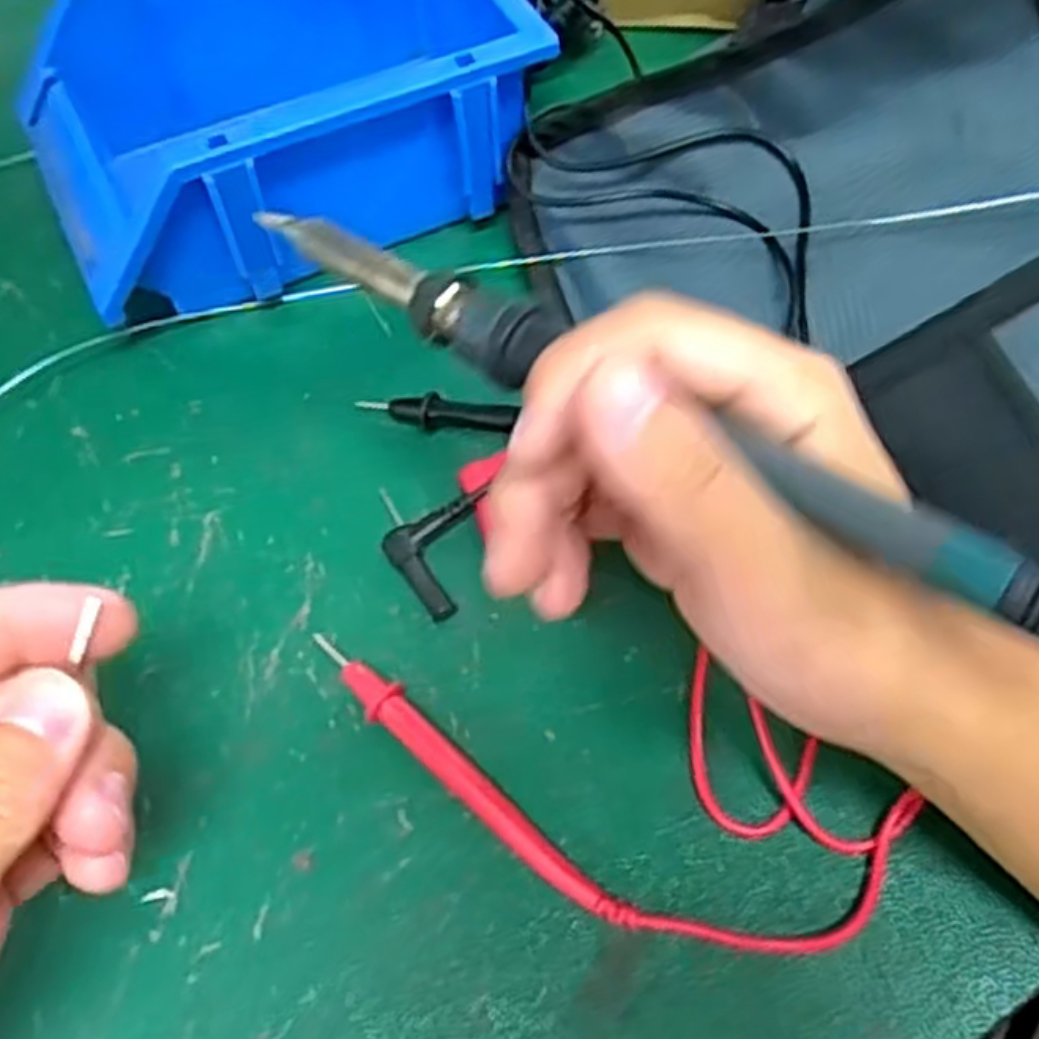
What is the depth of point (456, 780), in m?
0.299
